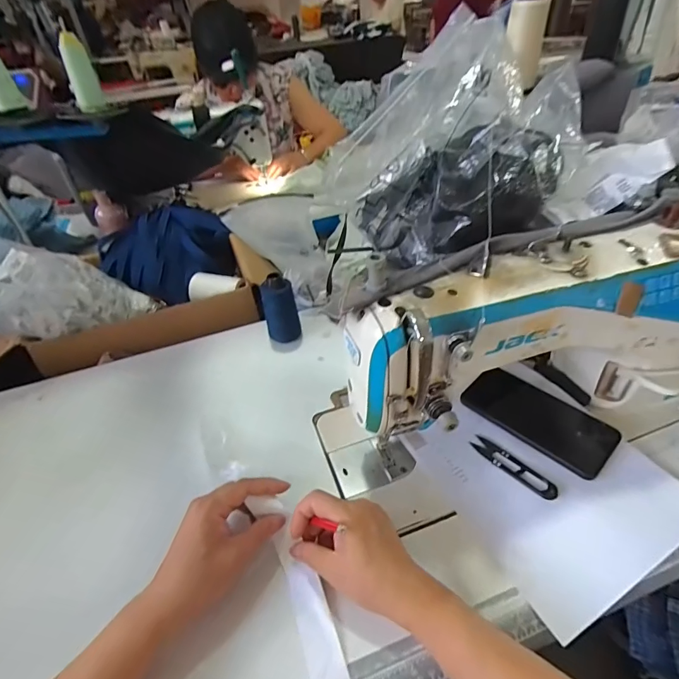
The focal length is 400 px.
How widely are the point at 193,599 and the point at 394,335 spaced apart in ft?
0.900

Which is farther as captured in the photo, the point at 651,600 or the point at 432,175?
the point at 651,600

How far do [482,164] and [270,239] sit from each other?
0.566m

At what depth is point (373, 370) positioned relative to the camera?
339mm

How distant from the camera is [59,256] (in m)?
0.613

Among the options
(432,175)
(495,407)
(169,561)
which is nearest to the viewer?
(169,561)

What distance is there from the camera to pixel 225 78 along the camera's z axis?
109.3 centimetres

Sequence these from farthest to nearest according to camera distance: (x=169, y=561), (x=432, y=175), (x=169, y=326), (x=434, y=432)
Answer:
(x=169, y=326)
(x=434, y=432)
(x=432, y=175)
(x=169, y=561)

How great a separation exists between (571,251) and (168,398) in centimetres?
54.2

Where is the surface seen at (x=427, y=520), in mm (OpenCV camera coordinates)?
(91, 187, 417)

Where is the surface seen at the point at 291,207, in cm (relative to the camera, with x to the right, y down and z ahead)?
(-10.1, -27.9, 85.4)

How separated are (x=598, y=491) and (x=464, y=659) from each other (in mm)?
220

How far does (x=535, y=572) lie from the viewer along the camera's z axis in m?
0.373

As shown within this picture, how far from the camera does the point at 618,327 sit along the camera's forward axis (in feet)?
1.206

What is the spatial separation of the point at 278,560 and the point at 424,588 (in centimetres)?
14.5

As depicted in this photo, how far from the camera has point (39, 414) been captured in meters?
0.579

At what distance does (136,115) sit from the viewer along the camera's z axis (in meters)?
0.775

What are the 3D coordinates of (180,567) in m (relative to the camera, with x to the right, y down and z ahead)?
(-0.132, 0.189, 0.336)

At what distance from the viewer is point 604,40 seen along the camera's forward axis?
542 mm

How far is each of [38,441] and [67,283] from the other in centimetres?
23.7

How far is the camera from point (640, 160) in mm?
398

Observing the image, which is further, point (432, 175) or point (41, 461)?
point (41, 461)

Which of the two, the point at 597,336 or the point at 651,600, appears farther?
the point at 651,600
